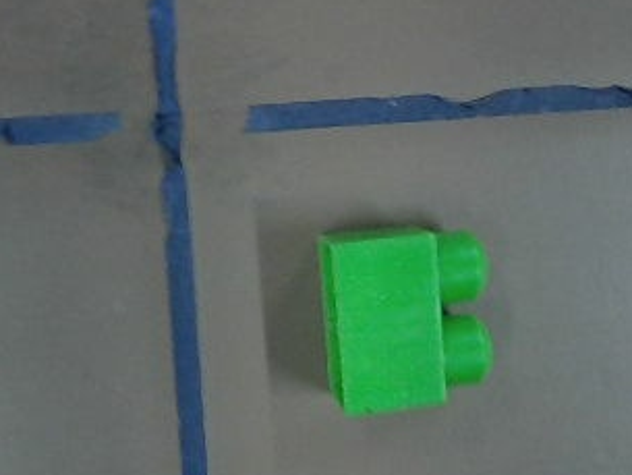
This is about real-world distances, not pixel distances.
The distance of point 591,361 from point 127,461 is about 18.5 cm.
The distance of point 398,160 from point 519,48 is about 6.2 cm.
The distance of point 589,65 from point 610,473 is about 16.3 cm.
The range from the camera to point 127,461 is 36.3 cm.
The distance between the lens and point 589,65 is 37.1 cm.
